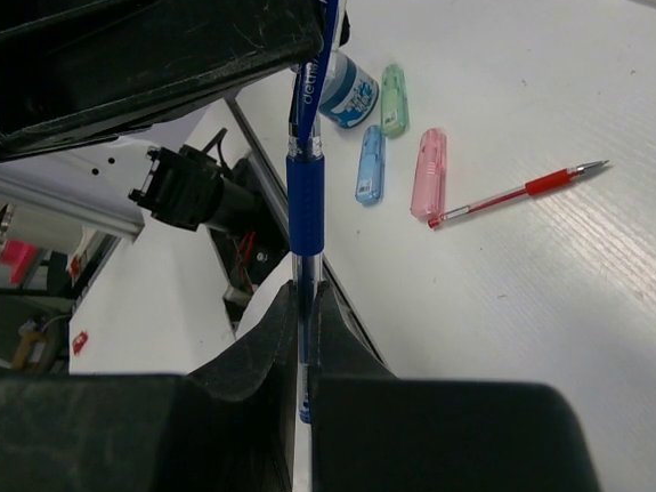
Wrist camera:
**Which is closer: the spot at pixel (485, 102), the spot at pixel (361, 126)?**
That's the spot at pixel (485, 102).

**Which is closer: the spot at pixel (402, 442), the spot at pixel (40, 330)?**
That's the spot at pixel (402, 442).

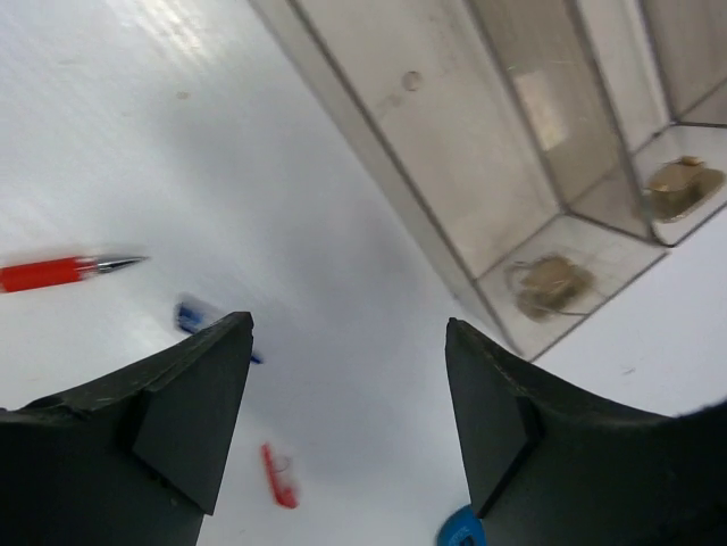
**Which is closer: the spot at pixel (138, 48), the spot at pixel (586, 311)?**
That's the spot at pixel (138, 48).

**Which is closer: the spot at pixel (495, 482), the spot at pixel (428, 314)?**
That's the spot at pixel (495, 482).

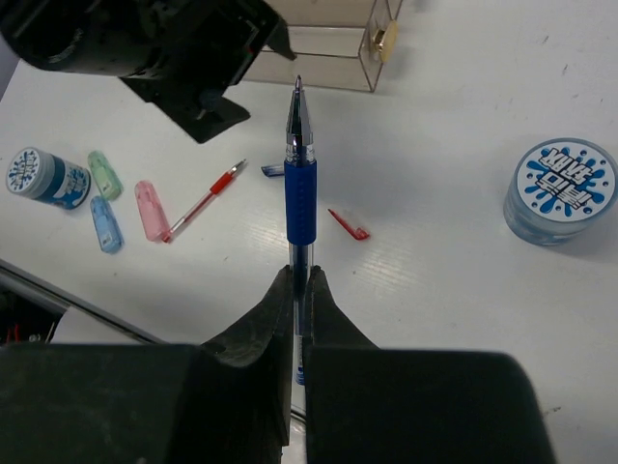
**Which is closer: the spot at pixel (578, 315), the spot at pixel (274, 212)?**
That's the spot at pixel (578, 315).

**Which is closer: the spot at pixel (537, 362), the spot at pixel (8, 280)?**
That's the spot at pixel (537, 362).

